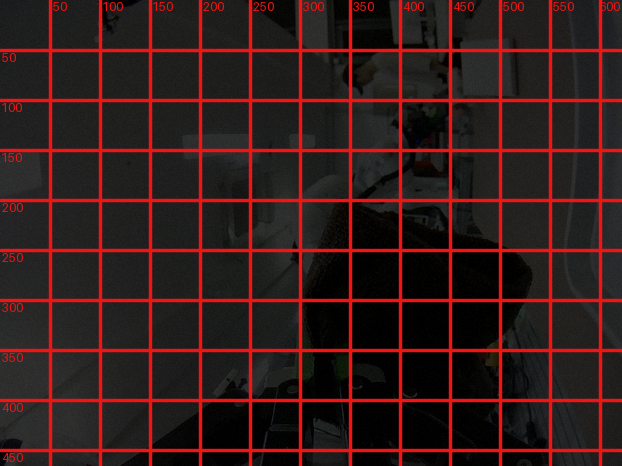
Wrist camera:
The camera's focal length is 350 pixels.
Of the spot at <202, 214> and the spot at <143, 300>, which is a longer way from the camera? the spot at <202, 214>
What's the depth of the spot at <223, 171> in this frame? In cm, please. 303 cm
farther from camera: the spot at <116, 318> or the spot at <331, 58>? the spot at <331, 58>
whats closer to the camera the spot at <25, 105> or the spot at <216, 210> the spot at <25, 105>
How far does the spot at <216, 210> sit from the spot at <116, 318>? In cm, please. 133 cm
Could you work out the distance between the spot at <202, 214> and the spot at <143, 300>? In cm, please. 90 cm
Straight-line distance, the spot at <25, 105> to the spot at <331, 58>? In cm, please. 519 cm
